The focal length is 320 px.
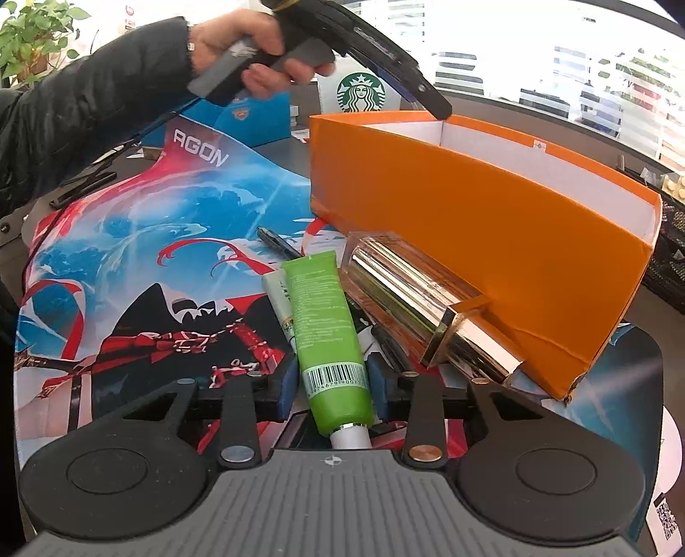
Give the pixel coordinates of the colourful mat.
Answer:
(150,240)

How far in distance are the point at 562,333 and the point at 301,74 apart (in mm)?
261

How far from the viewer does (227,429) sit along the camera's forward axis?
0.063 metres

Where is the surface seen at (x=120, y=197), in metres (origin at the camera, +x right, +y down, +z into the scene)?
(-0.336, -0.140, 0.419)

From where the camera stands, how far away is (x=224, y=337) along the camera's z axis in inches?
7.51

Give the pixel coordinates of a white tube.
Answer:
[278,296]

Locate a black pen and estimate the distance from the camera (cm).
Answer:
(278, 242), 25.7 cm

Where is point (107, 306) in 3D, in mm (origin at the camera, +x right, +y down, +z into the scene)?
(-181, 17, 214)

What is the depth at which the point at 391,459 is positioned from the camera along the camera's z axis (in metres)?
0.054

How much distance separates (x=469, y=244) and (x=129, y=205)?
0.442 meters

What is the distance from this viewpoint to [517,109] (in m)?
0.365

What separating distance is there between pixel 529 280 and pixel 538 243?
0.82 inches

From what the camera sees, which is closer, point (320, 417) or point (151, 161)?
point (320, 417)

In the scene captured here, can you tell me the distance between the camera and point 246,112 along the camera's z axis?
1.849 ft

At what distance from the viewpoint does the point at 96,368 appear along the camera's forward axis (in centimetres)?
16.4

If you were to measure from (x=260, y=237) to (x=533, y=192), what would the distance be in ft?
0.723

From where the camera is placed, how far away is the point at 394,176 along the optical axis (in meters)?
0.202

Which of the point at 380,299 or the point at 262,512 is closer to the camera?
the point at 262,512

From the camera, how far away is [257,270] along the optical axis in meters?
0.248

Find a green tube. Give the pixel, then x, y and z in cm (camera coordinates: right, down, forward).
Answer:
(326, 317), at (-0.2, 1.4, 14.2)

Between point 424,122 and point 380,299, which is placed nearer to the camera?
point 380,299

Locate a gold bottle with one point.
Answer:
(424, 296)
